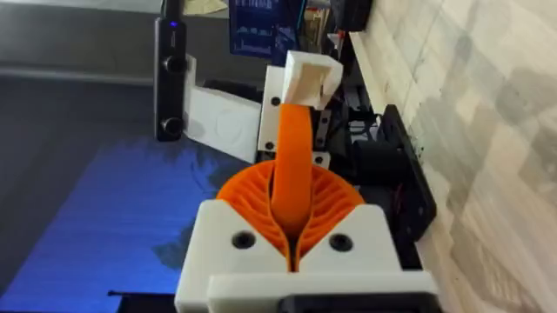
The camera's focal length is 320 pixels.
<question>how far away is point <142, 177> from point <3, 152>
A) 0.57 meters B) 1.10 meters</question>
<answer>B)</answer>
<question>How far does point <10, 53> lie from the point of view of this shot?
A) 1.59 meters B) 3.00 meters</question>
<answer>B)</answer>
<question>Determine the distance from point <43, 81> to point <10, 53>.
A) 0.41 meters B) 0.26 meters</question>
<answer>A)</answer>
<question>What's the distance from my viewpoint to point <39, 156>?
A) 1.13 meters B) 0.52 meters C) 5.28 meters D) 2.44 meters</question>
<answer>D)</answer>
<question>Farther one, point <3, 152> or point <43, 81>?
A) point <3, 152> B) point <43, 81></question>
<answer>B)</answer>
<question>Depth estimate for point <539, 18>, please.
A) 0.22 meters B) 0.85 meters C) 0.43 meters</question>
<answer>A)</answer>
